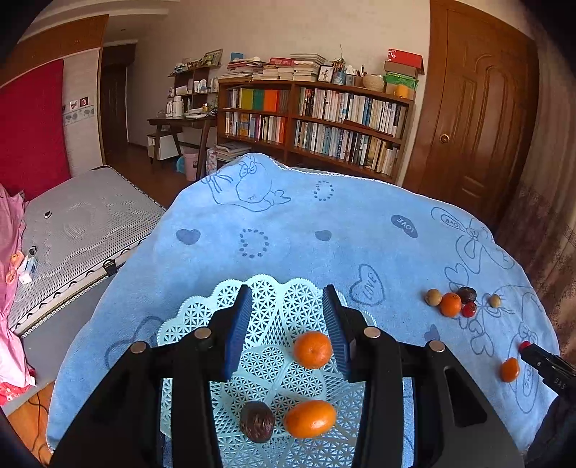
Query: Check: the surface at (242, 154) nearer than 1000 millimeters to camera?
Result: no
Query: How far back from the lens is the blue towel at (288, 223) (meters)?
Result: roughly 0.408 meters
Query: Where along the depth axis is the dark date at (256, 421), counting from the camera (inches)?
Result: roughly 5.0 inches
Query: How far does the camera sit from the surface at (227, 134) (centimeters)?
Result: roughly 191.2 centimeters
